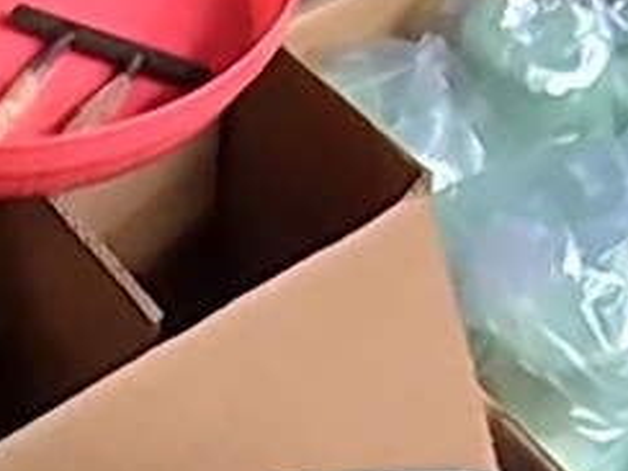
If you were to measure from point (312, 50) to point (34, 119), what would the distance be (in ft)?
1.145

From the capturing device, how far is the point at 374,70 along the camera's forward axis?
82.3 centimetres

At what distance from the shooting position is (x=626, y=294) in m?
0.697

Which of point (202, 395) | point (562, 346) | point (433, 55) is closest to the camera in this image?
point (202, 395)

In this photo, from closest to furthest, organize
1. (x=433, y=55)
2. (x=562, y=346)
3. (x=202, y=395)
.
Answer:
1. (x=202, y=395)
2. (x=562, y=346)
3. (x=433, y=55)

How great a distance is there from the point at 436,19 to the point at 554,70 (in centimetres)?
8.0

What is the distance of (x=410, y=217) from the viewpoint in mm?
548

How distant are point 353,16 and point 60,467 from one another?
453 mm

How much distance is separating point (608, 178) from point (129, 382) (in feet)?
1.064

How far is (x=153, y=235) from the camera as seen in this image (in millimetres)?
671

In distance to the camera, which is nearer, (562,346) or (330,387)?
(330,387)

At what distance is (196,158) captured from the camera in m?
0.661

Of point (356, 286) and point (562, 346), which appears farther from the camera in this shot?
point (562, 346)

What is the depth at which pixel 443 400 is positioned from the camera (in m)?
0.569

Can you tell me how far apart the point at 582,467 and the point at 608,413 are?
3.0 cm

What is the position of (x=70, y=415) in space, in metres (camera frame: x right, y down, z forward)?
(-0.076, 0.057, 0.478)

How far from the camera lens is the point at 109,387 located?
48.4 centimetres

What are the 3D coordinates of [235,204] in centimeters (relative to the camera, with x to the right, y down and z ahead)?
(-3.5, -1.4, 67.5)

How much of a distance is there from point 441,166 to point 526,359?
0.389ft

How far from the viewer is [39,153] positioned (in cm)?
50.7

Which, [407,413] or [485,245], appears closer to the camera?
[407,413]

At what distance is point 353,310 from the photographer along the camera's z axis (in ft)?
1.778

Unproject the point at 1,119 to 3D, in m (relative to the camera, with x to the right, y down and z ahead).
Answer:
(-0.111, -0.041, 0.535)
